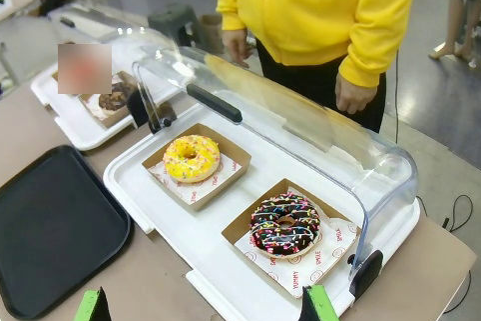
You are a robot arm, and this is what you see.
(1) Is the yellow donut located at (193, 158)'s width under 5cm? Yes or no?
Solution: no
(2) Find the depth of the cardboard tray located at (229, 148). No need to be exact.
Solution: 60cm
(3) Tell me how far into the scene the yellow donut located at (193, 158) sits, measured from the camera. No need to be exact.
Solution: 58cm
